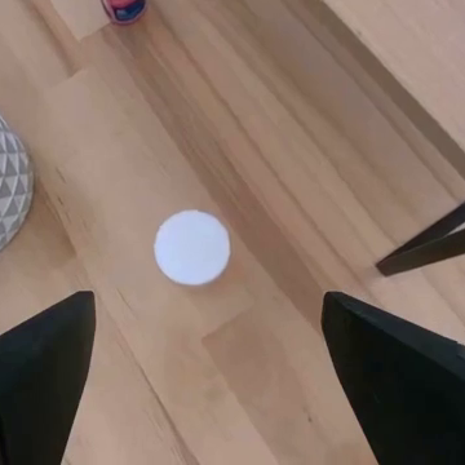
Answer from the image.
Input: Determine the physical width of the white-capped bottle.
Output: 4.5 centimeters
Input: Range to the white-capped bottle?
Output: 24.8 centimeters
